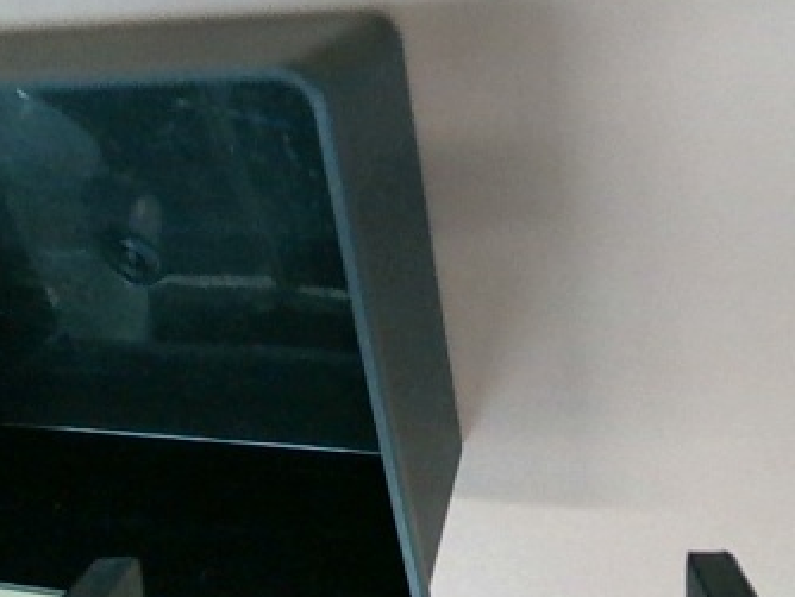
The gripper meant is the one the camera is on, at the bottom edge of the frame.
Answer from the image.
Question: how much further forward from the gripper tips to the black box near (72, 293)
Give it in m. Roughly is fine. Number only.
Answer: 0.31

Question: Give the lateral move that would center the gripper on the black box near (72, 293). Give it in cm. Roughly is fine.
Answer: left 19

